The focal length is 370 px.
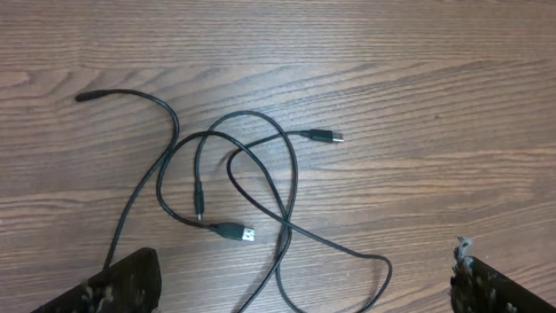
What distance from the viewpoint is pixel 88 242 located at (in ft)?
1.324

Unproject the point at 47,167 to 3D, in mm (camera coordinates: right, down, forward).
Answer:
(-230, 11, 396)

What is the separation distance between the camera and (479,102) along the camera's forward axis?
47.0cm

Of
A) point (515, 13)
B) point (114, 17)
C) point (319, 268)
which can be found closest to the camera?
point (114, 17)

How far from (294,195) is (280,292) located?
4.44 inches

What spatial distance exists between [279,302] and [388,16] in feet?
1.206

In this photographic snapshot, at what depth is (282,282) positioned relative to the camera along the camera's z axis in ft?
1.433

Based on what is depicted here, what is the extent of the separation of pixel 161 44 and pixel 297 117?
16.9 centimetres

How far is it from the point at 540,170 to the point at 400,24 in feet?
0.936

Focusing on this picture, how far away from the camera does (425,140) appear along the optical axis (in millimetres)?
459

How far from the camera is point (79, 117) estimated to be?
1.308ft

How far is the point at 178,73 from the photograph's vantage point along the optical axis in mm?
412

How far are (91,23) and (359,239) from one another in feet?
1.248

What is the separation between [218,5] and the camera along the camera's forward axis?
41.6cm

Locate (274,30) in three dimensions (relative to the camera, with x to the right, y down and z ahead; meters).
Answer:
(-0.003, -0.146, 0.426)

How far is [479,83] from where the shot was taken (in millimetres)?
469

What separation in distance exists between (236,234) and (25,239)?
20.6cm

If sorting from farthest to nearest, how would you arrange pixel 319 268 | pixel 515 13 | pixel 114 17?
pixel 515 13
pixel 319 268
pixel 114 17

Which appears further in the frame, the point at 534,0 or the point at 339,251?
the point at 534,0

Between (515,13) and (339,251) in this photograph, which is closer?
(339,251)

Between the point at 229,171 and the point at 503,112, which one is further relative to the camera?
the point at 503,112

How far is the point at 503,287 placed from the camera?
0.233 ft

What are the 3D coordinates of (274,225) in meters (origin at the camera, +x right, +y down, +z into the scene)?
(-0.003, 0.078, 0.433)
